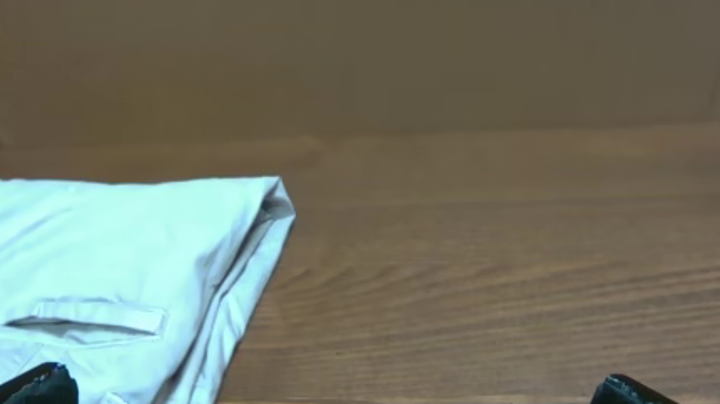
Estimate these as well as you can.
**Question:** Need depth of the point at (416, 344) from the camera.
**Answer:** About 0.334 meters.

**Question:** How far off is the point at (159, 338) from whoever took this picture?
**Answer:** About 0.289 meters.

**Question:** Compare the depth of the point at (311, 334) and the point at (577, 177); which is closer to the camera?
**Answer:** The point at (311, 334).

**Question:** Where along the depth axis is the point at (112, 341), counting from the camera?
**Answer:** About 0.288 meters.

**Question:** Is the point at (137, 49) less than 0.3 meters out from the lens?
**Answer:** No.

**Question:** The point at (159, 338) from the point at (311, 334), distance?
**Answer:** About 0.096 meters.

